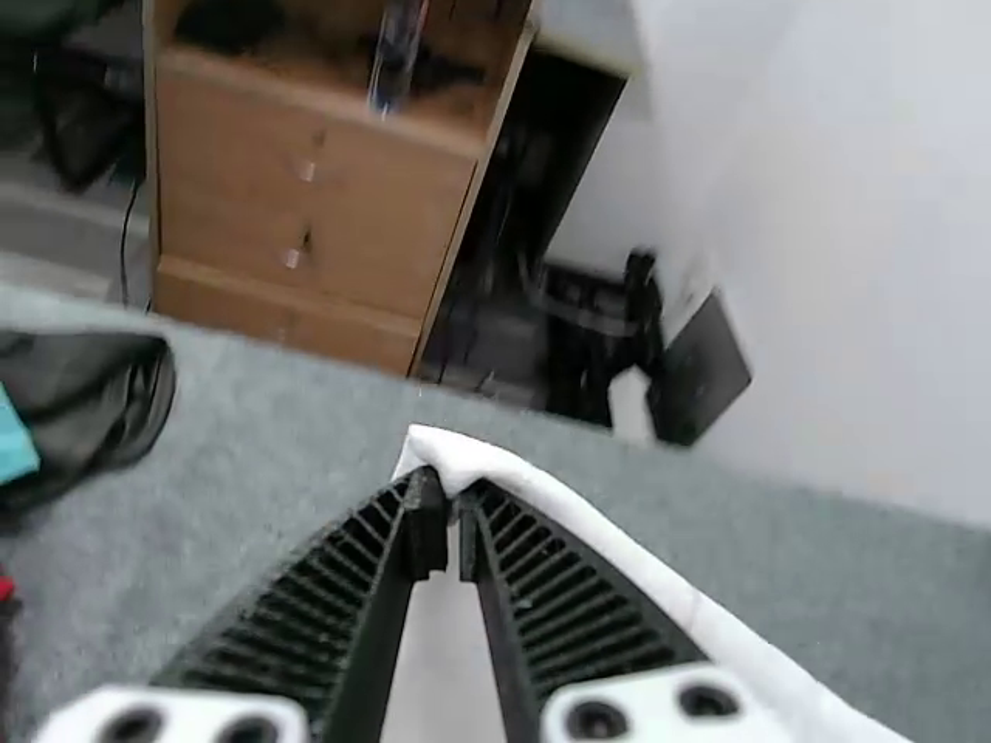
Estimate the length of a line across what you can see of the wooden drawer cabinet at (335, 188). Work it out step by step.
Actual size ≈ 52.6 cm
Edges: (152, 188), (477, 188)
Size in the image = 477 − 152 = 325 px
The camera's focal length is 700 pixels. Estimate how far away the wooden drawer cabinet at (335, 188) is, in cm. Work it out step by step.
Distance from the camera = focal length × actual size / size in the image = 700 × 52.6 / 325 = 113.3 cm
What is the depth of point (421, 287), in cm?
125.7
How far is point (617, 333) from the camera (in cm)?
176.3
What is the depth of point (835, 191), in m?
1.054
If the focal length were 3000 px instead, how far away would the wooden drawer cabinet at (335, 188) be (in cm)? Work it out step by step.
Distance from the camera = focal length × actual size / size in the image = 3000 × 52.6 / 325 = 485.5 cm
